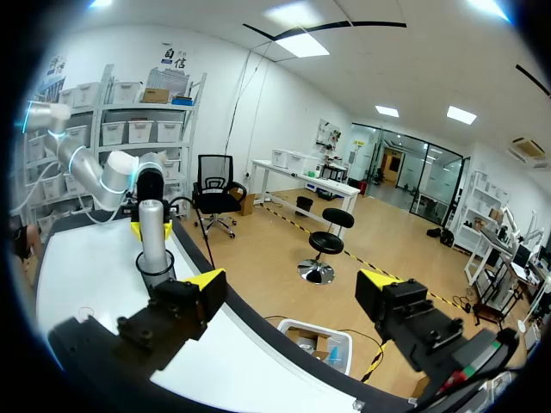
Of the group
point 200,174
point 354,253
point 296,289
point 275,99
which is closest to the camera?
point 296,289

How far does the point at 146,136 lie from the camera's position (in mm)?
1334

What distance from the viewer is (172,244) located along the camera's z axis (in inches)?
18.68

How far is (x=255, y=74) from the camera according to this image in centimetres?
239.1

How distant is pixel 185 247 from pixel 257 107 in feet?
9.400

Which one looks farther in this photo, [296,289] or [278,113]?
[278,113]

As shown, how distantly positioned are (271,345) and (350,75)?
3868 millimetres

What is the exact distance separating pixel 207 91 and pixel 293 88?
185.8 cm

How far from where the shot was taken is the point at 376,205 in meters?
4.690

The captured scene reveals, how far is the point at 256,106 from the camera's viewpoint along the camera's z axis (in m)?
2.692

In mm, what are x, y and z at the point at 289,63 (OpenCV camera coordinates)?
(29, -2694, 2626)

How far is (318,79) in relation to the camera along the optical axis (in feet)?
10.538

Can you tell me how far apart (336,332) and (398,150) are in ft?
19.072

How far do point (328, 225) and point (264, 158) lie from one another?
165.3 cm

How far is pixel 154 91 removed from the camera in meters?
1.331

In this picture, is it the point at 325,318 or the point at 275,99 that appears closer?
the point at 325,318

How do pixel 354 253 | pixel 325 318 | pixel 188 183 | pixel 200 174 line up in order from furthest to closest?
pixel 354 253
pixel 188 183
pixel 200 174
pixel 325 318

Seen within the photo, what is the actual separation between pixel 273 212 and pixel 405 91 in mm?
3475

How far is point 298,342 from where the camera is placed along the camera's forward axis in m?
0.720

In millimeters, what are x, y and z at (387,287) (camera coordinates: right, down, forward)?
(47, 38, 70)

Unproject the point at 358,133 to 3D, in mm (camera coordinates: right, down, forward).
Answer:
(2335, -2419, 5363)

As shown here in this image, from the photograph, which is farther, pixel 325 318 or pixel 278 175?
pixel 278 175

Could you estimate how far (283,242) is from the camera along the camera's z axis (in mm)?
2115
